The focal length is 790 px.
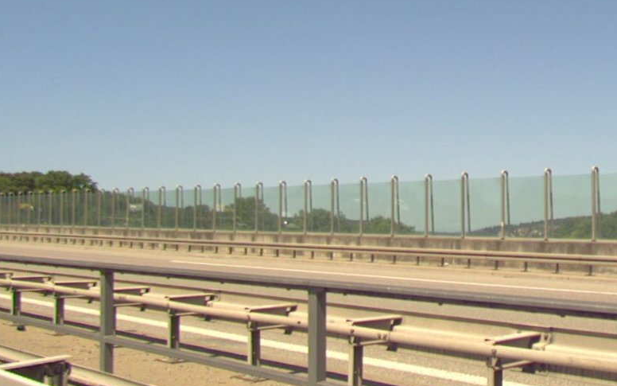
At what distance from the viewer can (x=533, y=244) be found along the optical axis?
2760cm

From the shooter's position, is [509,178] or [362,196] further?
[362,196]

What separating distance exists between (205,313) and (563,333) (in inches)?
240

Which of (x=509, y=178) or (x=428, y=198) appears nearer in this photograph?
(x=509, y=178)

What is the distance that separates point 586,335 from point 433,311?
4195 mm

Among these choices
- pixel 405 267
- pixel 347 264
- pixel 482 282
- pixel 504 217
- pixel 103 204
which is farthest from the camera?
pixel 103 204

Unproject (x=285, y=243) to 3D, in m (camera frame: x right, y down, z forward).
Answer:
(-1.01, 2.37, 39.42)

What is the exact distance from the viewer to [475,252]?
29715 mm

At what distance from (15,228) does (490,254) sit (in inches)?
1878

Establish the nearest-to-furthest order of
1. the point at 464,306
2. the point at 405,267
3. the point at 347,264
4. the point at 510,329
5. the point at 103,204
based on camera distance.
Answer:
the point at 510,329, the point at 464,306, the point at 405,267, the point at 347,264, the point at 103,204

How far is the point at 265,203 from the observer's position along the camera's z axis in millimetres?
41667

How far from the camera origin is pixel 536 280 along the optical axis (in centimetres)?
2530

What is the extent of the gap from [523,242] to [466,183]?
3513 mm

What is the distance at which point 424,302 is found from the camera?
55.3 ft

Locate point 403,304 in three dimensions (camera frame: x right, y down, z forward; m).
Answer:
(1.96, 2.23, 16.27)

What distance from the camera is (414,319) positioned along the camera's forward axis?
1317 centimetres

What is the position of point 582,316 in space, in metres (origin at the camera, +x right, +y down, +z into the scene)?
(4.94, 2.18, 13.78)

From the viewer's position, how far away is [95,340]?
32.1 ft

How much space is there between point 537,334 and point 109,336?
568cm

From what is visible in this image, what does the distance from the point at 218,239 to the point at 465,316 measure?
102 feet

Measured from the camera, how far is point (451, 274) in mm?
28239

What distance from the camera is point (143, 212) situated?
2000 inches

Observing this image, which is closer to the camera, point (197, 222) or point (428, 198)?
point (428, 198)
